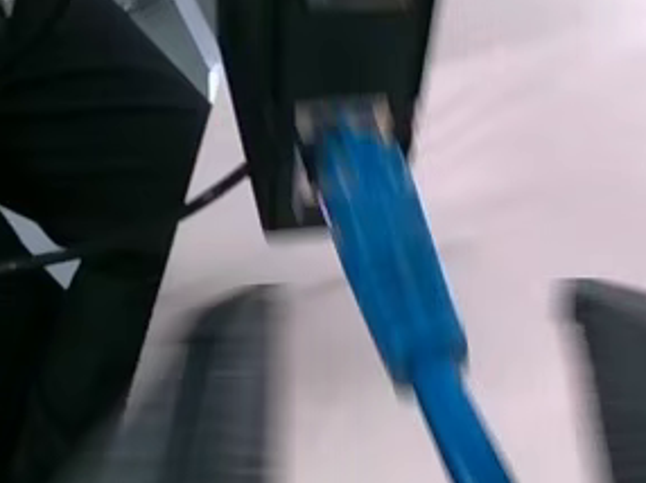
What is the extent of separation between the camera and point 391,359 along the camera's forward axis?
0.303ft

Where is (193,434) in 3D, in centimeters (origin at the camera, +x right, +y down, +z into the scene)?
(-1.0, 1.5, 7.0)

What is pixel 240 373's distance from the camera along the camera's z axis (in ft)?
0.259

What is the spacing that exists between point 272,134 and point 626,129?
248mm

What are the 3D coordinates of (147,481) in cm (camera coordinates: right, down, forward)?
(-1.3, 1.8, 6.6)

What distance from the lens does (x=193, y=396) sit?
7.4cm

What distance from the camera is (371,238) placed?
10.5 cm

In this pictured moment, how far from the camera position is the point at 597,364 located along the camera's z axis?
0.285 feet

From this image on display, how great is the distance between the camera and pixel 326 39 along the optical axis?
0.364 ft

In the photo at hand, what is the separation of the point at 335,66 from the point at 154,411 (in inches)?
2.22

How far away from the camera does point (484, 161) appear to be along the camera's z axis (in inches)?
13.90

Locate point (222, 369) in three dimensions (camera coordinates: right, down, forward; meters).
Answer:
(-0.009, 0.011, 0.078)

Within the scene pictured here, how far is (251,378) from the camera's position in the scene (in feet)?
0.263

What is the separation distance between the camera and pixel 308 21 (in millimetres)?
109
